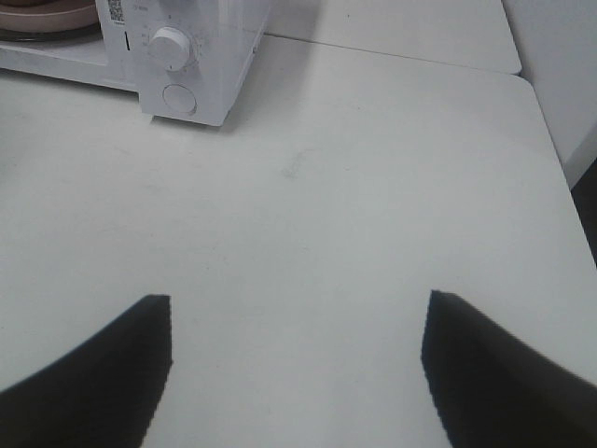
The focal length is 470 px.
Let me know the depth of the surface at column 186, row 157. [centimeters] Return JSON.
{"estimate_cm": 51.2}
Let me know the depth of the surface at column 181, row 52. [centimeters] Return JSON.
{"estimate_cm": 44.5}
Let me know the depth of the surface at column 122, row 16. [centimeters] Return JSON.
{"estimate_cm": 44.5}
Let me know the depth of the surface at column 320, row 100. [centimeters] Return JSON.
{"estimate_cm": 60.4}
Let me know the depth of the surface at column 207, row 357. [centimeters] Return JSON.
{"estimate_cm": 37.0}
